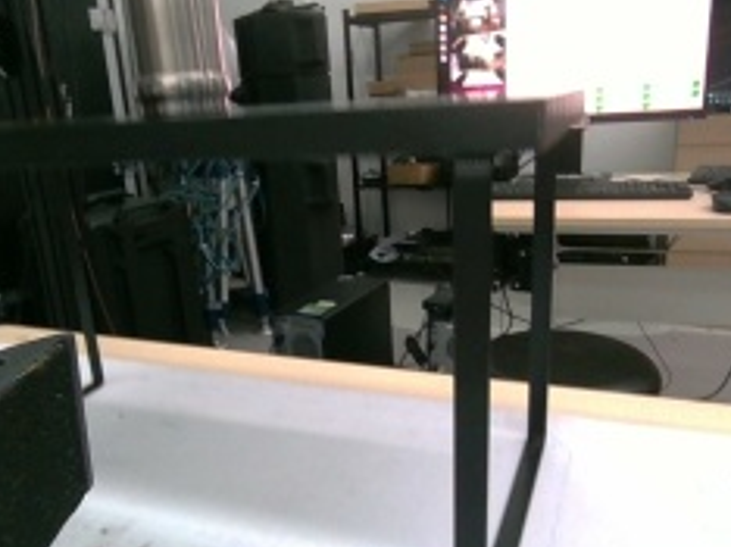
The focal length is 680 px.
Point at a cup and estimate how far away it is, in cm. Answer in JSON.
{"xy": [176, 26], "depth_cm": 27.7}
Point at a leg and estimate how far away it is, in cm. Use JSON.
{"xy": [470, 414], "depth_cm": 22.7}
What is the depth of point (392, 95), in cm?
309.9
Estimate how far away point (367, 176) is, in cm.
333.0
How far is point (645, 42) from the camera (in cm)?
146.9
